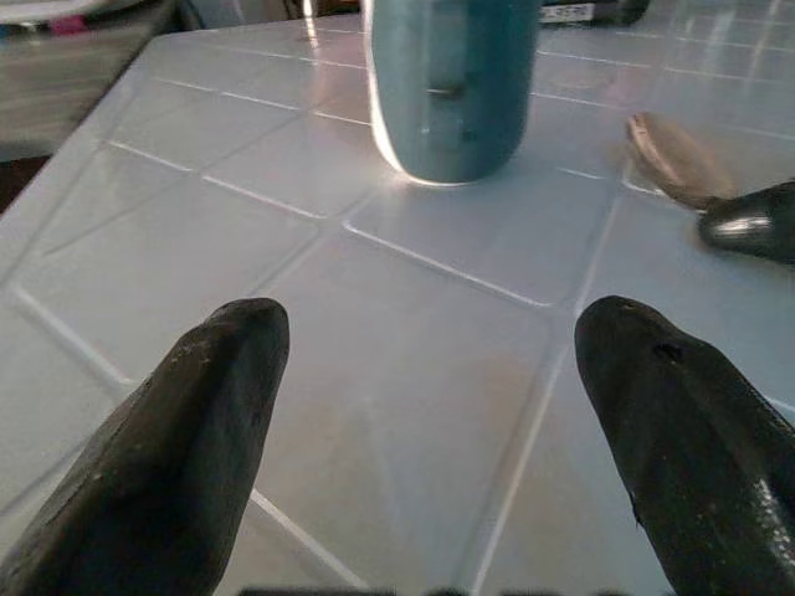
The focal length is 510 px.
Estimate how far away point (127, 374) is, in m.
0.161
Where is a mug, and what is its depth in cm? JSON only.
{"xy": [455, 80], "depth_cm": 19.3}
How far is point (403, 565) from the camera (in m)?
0.112
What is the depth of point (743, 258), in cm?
18.8
